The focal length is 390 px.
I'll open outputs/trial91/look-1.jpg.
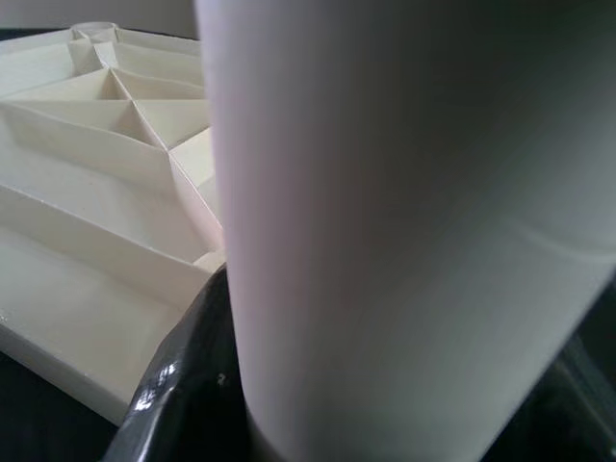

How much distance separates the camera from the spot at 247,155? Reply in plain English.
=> Close to 4.9 centimetres.
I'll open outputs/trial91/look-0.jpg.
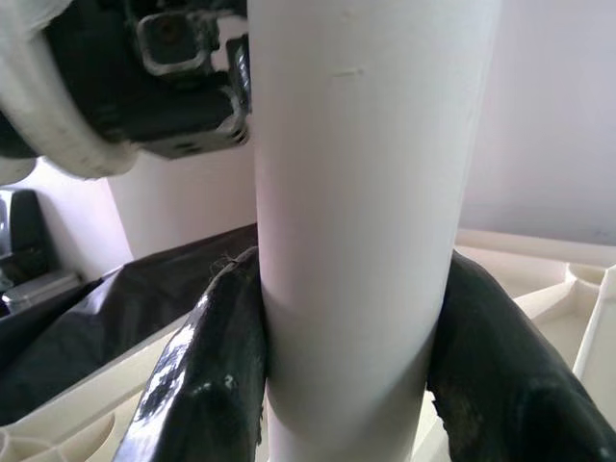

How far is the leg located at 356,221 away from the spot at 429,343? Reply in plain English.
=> Straight line: 3.0 centimetres.
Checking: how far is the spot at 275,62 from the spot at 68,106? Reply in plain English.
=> It's about 5.4 centimetres.
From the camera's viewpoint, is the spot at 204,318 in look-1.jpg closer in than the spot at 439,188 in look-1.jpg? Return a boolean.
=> False
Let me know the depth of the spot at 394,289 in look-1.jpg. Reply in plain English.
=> It's 4.9 centimetres away.
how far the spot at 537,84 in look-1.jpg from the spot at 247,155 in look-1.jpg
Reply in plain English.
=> About 3.2 centimetres apart.
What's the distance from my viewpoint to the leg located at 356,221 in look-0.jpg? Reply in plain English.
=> About 5.9 centimetres from the camera.
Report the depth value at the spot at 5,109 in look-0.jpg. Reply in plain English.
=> The depth is 8.3 centimetres.
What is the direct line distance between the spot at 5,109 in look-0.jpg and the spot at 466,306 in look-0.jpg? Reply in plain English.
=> I'd say 10.1 centimetres.
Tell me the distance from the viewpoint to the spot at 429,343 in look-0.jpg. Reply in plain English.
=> Its depth is about 7.2 centimetres.
